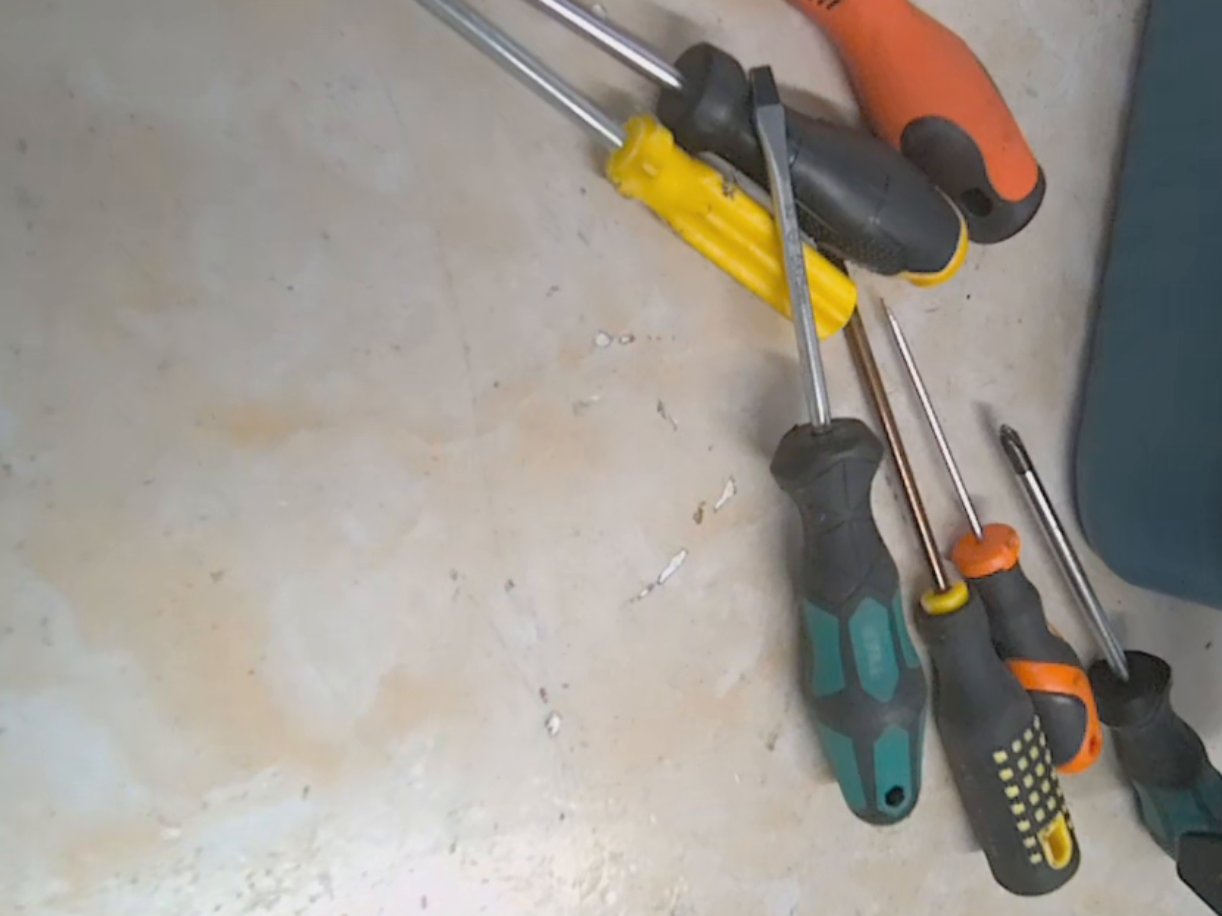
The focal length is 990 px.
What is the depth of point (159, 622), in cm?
16.8
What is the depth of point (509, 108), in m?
0.200
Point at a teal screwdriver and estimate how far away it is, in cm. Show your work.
Location: (862, 680)
Opposite edges: (752, 69), (889, 824)
Size in the image = sqrt((889 - 752)**2 + (824 - 69)**2) = 767 px
True size ~ 17.1 cm
Depth = focal length * true size / size in the image = 990 * 17.1 / 767 = 22.1 cm
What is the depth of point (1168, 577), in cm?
29.1
